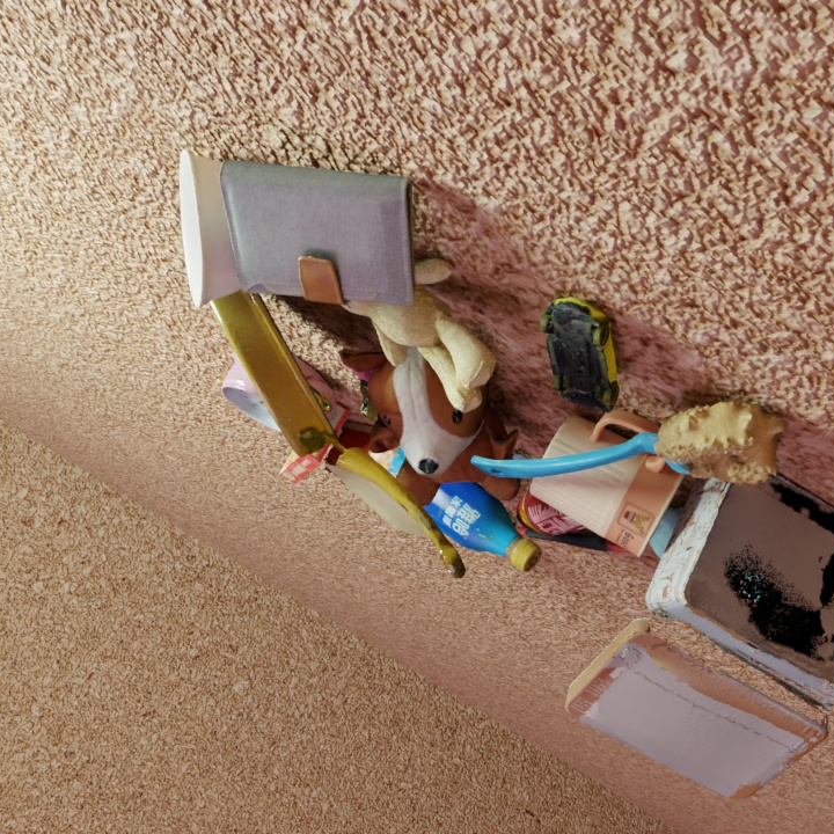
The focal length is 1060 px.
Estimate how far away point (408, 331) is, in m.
0.76
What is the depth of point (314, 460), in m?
1.24
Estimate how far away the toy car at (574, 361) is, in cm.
75.7
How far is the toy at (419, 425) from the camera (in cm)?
91.6
